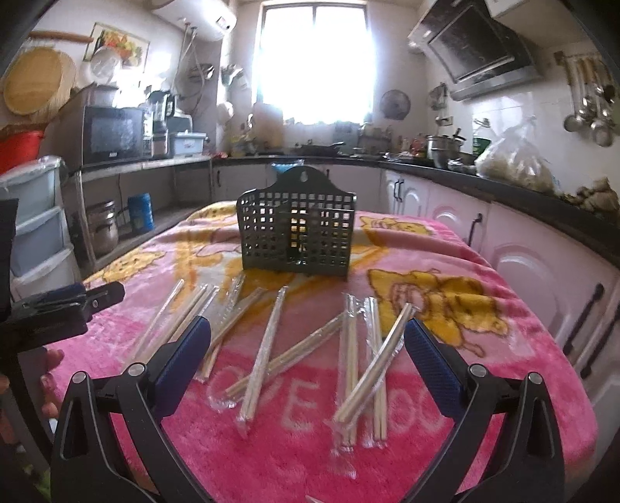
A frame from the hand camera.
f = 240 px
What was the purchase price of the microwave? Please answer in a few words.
The photo cannot show that.

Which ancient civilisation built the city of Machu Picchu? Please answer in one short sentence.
Machu Picchu was built by the Inca civilisation.

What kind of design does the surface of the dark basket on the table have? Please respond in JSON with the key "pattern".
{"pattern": "grid of square holes"}

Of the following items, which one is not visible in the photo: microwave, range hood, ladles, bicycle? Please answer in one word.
Bicycle

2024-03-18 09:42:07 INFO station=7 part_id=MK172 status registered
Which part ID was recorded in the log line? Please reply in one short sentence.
The recorded part ID was MK172.

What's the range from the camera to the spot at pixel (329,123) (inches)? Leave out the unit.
76.7

